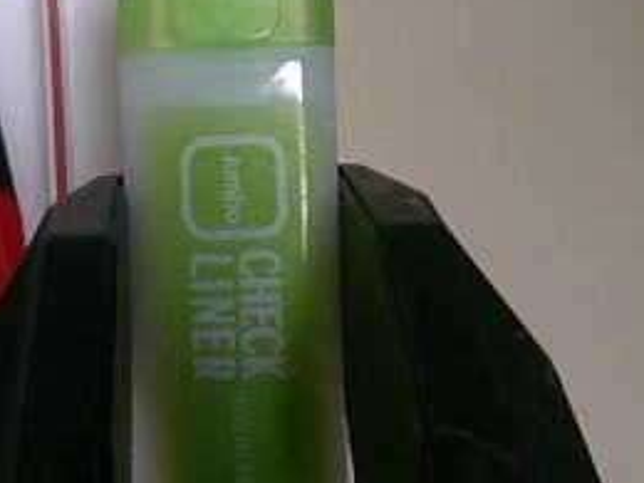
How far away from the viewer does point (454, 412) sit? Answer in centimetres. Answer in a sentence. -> Point (454, 412) is at a depth of 8.3 centimetres.
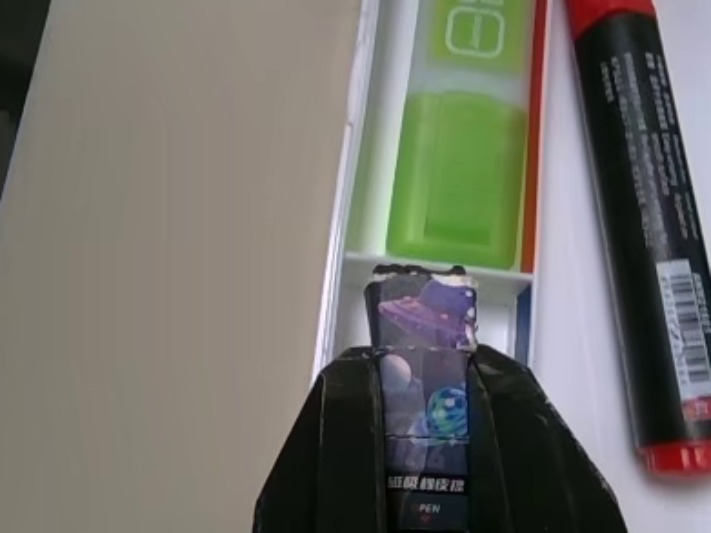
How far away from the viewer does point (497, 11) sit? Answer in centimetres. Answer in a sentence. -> Point (497, 11) is at a depth of 15.4 centimetres.
